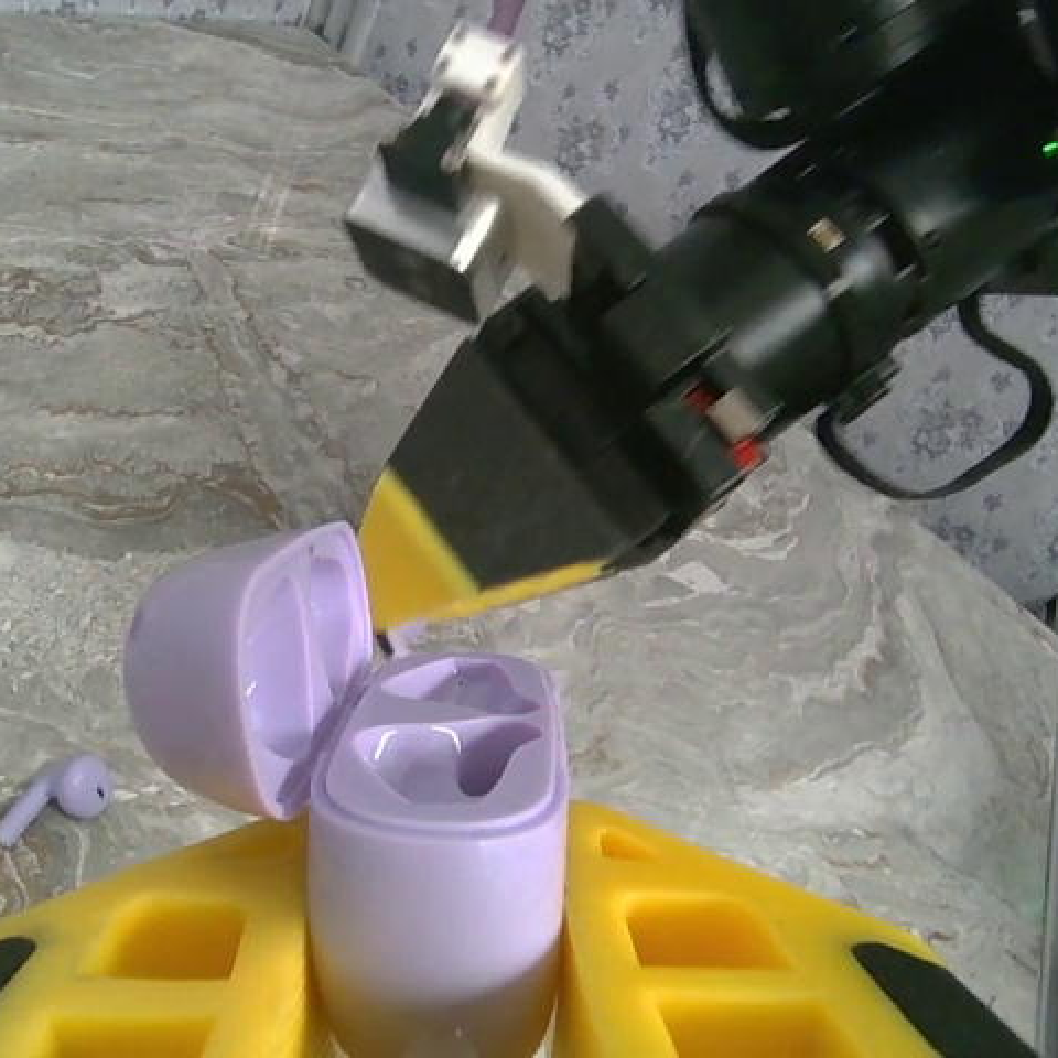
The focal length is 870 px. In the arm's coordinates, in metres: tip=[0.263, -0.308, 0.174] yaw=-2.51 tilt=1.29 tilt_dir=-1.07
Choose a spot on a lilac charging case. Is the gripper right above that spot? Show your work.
Lilac charging case: at (435, 865)
Where the gripper would land: (439, 855)
Error right in the image: about -0.012 m
Error up in the image: about -0.015 m
Image right, in the arm's axes = (cos(yaw), sin(yaw)) = (cos(-2.51), sin(-2.51)) = (-0.807, -0.590)
Image up, in the arm's axes = (-sin(yaw), cos(yaw)) = (0.590, -0.807)
Move = error right * image right + error up * image up = -0.012 * (-0.807, -0.590) + (-0.015) * (0.590, -0.807) = (0.001, 0.019) m
Target = tip + move = (0.263, -0.308) + (0.001, 0.019) = (0.264, -0.289) m
Distance to move = sqrt(0.001^2 + 0.019^2) = 0.019 m
Lined up (within 0.02 m)? 0.019 < 0.02, so yes
